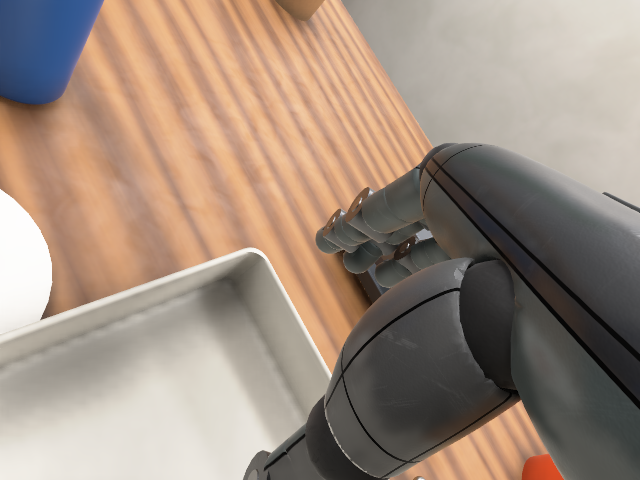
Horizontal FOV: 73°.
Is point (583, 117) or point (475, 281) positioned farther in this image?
point (583, 117)

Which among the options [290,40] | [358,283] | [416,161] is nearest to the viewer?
[358,283]

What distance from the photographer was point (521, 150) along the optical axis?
2.736m

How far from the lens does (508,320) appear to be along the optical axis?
8.0 centimetres

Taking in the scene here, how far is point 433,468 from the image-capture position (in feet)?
1.550

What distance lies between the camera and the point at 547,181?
94mm

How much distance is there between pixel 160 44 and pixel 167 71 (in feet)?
0.137

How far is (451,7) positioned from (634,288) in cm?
323.4

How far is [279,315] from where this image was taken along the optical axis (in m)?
0.331

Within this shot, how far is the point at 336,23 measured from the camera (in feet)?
3.019

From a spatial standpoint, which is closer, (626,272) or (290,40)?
(626,272)

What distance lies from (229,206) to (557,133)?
269.8 centimetres

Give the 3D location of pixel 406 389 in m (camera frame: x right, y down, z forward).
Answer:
(0.018, 0.031, 0.089)

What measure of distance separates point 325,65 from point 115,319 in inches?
24.91

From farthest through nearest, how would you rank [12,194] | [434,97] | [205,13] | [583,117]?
[434,97], [583,117], [205,13], [12,194]

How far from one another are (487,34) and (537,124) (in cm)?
64.8

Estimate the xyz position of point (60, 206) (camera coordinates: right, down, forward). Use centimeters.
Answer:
(-20.1, -2.6, 33.6)

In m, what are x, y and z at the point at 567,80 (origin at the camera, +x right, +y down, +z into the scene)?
(1.437, -0.926, 2.518)

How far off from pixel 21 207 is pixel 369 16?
3304mm

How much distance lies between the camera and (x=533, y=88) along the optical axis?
262.7 cm

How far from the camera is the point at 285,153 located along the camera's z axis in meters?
0.569

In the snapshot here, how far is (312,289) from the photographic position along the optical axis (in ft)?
1.574

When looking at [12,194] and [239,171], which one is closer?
[12,194]
